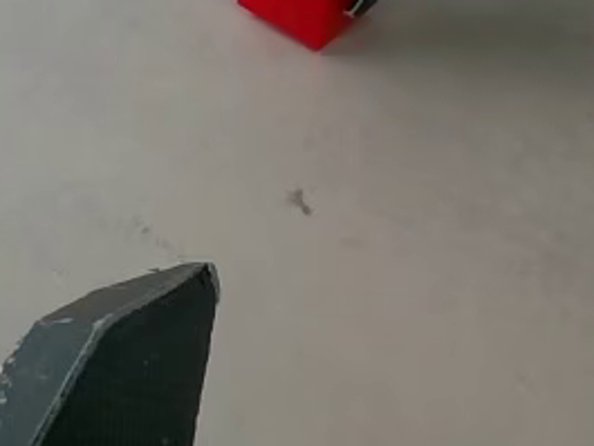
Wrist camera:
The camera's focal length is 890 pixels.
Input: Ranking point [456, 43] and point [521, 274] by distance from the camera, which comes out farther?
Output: point [456, 43]
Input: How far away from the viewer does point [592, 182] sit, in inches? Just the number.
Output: 9.7
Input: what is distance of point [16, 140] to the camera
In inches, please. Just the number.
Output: 9.2
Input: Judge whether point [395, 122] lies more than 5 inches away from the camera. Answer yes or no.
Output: yes
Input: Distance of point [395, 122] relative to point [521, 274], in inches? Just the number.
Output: 2.4
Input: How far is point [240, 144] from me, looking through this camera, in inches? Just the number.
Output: 9.5
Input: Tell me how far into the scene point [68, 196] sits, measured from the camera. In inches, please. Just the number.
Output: 8.8
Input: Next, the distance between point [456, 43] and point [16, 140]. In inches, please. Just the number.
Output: 5.3
